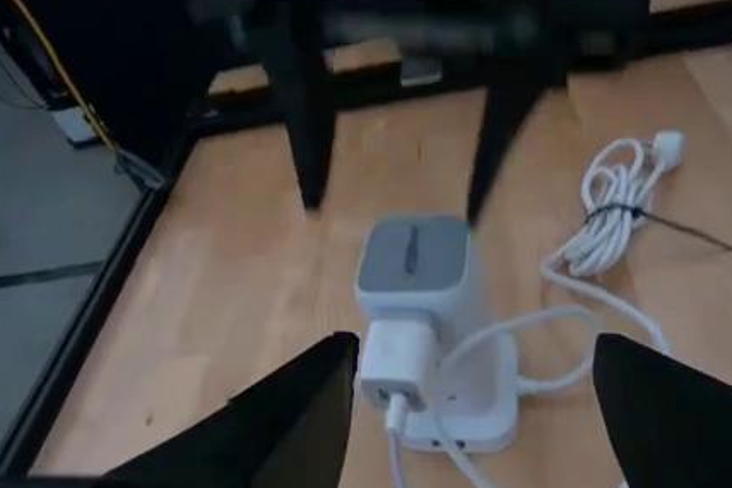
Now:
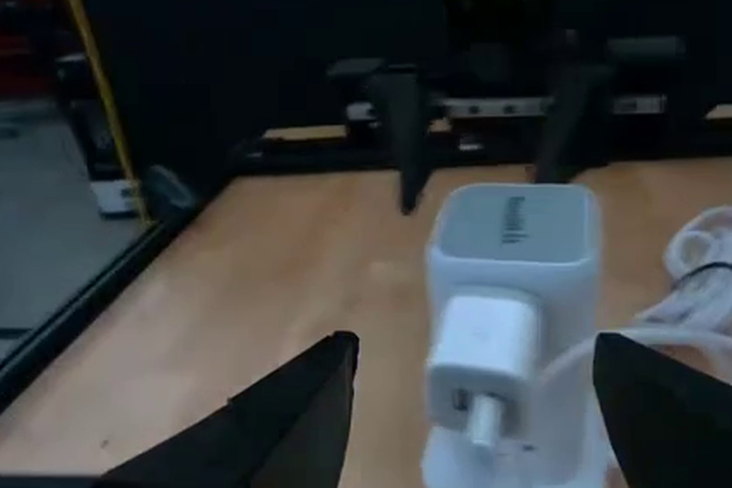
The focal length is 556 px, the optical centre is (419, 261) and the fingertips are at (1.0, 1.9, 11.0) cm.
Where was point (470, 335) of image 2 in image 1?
[384, 351]
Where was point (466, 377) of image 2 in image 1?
[382, 384]
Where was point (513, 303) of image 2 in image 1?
[413, 323]
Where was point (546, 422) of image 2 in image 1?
[460, 380]
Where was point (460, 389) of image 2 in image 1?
[380, 389]
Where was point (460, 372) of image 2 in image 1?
[378, 382]
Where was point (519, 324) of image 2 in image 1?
[417, 339]
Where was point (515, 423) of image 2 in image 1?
[420, 406]
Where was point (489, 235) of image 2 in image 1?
[396, 266]
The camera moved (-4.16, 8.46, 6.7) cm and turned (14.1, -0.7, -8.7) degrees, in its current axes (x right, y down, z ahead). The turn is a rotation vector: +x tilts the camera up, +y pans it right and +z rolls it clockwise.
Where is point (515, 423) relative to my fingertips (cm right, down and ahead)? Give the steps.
In image 1: (420, 406)
Lens distortion: small
Without the rotation = (420, 406) rotated by (-14.1, 0.7, 8.7) degrees = (392, 564)
Shift in y = 564 − 423 = 141 px
Pixels from centre = 564 − 261 = 303 px
Depth = (focal length × move down − pixels from centre × move ahead) / shift = (556 × 8.46 − 303 × 6.7) / 141 = (4703.76 − 2030.1) / 141 = 2673.66 / 141 = 19.0 cm
Right of the camera = (x − centre x) × depth / focal length = (515 − 419) × 19.0 / 556 = 3.3 cm
Down from the camera = (y − centre y) × depth / focal length = (423 − 261) × 19.0 / 556 = 5.5 cm
From the fingertips = (right, down, depth) − fingertips = (3.3, 5.5, 19.0) − (1.0, 1.9, 11.0) = (2.3, 3.6, 8.0) cm
If I closed now, would that point be between the fingertips? no
